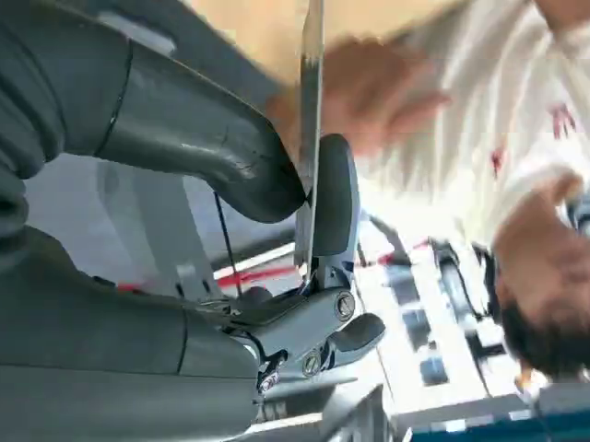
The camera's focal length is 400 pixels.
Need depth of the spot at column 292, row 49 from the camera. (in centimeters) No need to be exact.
52

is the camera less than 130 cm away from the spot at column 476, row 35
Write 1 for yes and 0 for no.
1

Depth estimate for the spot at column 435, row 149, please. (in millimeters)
681

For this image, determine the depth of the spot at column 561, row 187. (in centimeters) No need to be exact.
71

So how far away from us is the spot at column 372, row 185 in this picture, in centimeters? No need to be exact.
71

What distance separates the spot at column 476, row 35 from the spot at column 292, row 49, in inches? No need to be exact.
15

